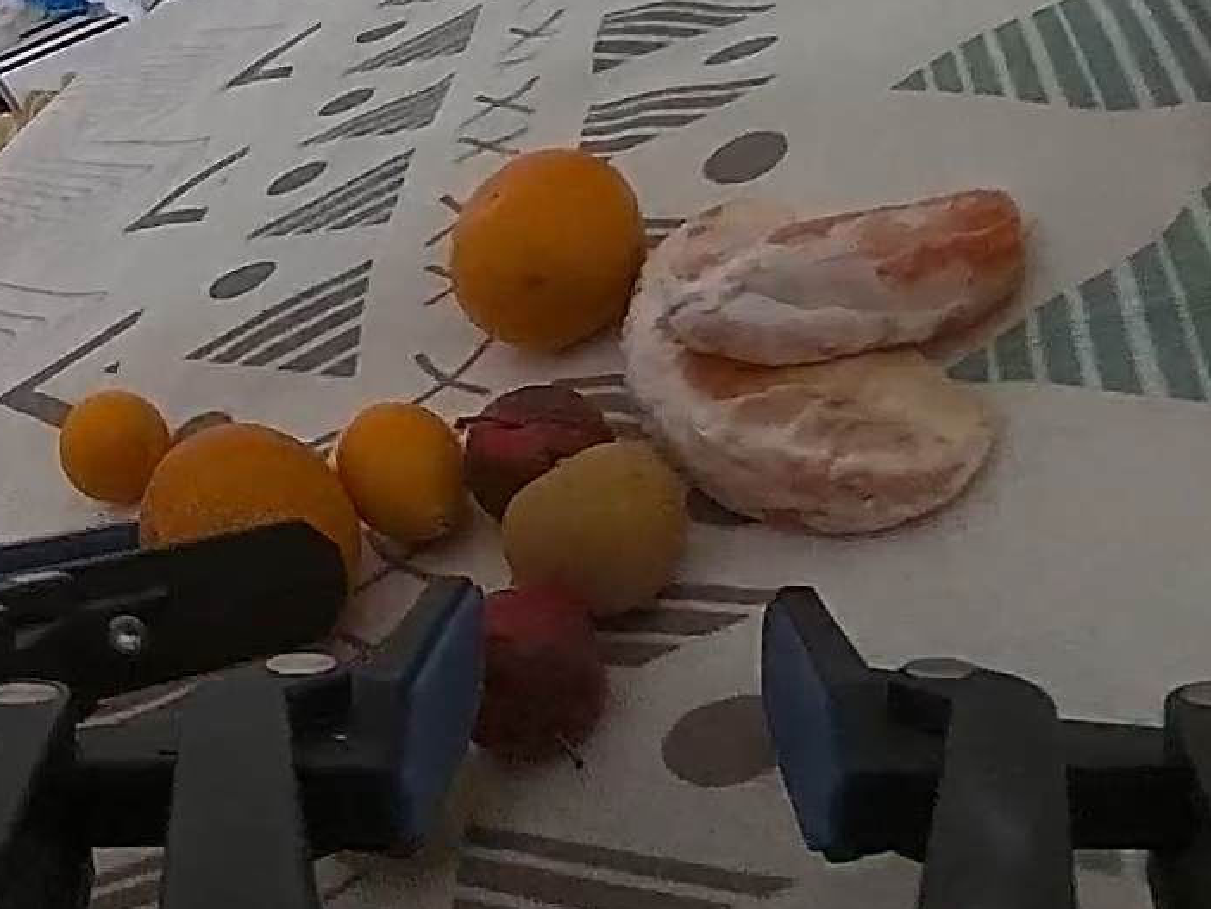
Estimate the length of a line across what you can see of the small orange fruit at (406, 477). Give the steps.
Physical span ≈ 2.6 cm
Endpoints: (378, 402), (431, 543)
Span in the image = sqrt((431 - 378)^2 + (543 - 402)^2) = 151 px
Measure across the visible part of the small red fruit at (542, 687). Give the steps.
Physical span ≈ 2.6 cm
Endpoints: (537, 763), (551, 584)
Span in the image = sqrt((551 - 537)^2 + (763 - 584)^2) = 180 px
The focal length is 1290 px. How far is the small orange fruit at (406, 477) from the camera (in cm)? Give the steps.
Depth = focal length * physical span / span in the image = 1290 * 2.6 / 151 = 22.2 cm
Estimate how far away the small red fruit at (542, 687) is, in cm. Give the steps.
Depth = focal length * physical span / span in the image = 1290 * 2.6 / 180 = 18.6 cm
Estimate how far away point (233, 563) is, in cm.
16.2
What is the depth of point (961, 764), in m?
0.081
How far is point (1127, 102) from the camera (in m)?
0.239
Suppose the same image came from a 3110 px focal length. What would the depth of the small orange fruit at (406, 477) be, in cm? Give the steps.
Depth = focal length * physical span / span in the image = 3110 * 2.6 / 151 = 53.5 cm
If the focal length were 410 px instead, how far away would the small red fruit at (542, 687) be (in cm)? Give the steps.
Depth = focal length * physical span / span in the image = 410 * 2.6 / 180 = 5.9 cm
